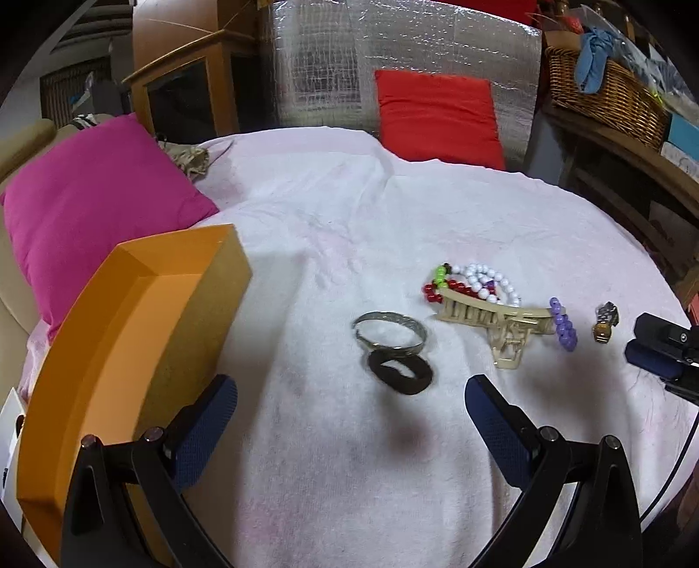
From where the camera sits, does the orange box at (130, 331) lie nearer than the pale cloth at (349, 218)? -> Yes.
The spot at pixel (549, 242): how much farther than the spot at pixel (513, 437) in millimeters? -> Roughly 240 mm.
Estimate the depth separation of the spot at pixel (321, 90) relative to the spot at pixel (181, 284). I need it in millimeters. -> Roughly 480 mm.
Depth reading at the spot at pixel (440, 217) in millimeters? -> Roughly 350 mm.
